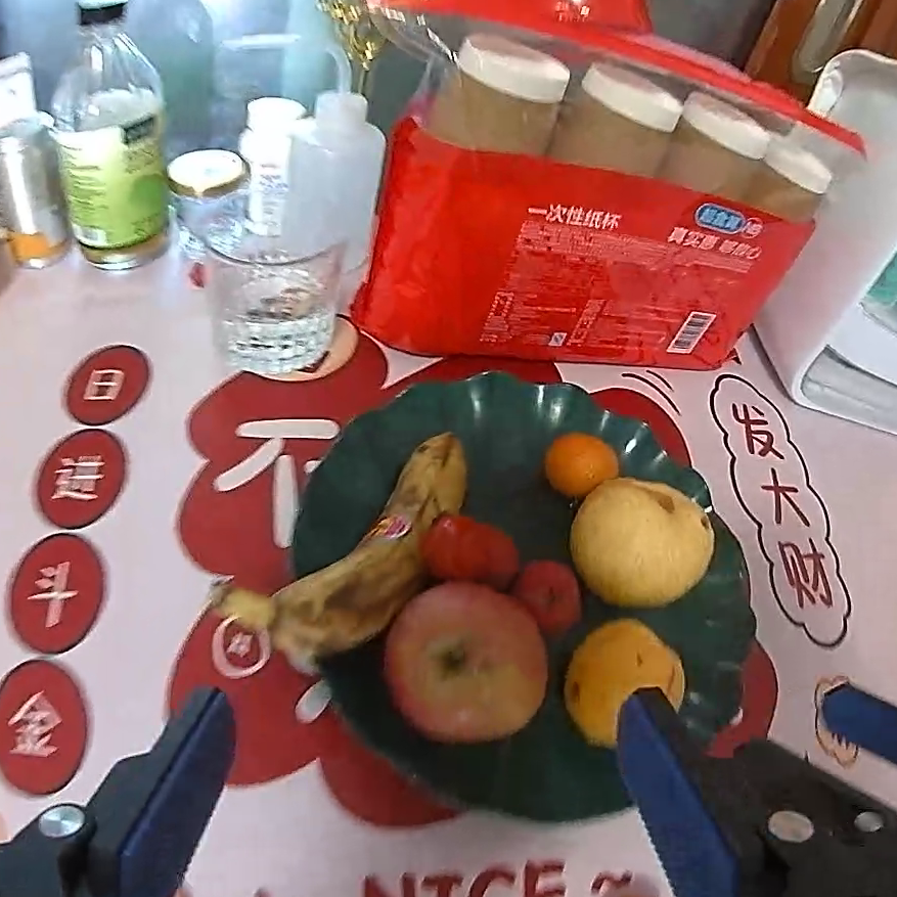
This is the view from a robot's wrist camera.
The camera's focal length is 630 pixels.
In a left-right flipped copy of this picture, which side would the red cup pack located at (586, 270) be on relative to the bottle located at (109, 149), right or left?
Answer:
Left
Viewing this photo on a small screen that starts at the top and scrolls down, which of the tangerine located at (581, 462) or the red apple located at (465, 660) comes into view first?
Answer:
The tangerine
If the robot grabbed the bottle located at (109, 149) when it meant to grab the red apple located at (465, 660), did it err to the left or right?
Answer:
Left
